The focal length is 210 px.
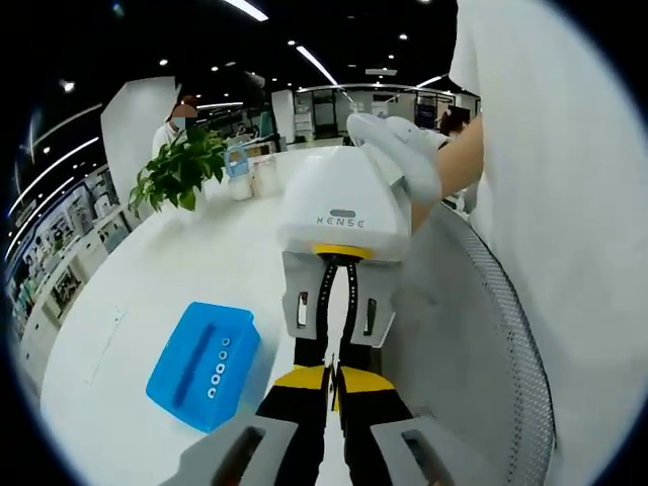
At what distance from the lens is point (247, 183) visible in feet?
2.224

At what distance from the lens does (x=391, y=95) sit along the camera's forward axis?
4.389 metres

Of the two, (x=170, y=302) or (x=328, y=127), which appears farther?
(x=328, y=127)

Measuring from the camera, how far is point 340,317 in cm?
30.6

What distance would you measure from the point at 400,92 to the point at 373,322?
642.6cm

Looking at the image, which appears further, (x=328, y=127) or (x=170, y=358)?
(x=328, y=127)

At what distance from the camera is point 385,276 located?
14.3cm

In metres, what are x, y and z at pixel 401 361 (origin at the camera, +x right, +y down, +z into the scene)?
(0.082, 0.126, 0.244)

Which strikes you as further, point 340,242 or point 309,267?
point 309,267

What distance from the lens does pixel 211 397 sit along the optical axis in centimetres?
20.5

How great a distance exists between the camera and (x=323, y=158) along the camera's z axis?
8.8cm

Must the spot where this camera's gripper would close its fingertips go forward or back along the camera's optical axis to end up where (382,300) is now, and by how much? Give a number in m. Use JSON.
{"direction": "forward", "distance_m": 0.028}

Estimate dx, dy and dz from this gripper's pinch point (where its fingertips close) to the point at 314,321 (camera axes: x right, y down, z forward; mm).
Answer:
(-19, -18, 29)

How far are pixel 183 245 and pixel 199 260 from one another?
0.148 meters

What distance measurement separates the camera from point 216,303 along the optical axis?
341mm

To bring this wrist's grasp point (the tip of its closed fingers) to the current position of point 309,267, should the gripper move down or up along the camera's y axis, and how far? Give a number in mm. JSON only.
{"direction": "up", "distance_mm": 55}

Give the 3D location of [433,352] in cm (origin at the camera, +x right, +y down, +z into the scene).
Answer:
(12.4, 11.5, 23.7)

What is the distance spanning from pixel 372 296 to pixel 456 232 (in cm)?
15.2

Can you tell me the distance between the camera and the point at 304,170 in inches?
3.56

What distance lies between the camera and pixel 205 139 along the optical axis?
0.514m

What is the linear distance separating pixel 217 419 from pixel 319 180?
0.805 ft

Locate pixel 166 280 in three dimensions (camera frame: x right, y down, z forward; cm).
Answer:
(-41.8, 4.4, 40.0)

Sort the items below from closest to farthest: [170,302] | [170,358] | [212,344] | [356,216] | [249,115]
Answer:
[356,216], [170,358], [212,344], [170,302], [249,115]

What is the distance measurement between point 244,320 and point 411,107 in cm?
625.3

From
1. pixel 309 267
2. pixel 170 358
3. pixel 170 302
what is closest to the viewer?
pixel 309 267

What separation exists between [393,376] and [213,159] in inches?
29.09

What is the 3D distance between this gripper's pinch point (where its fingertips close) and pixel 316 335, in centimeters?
3.5
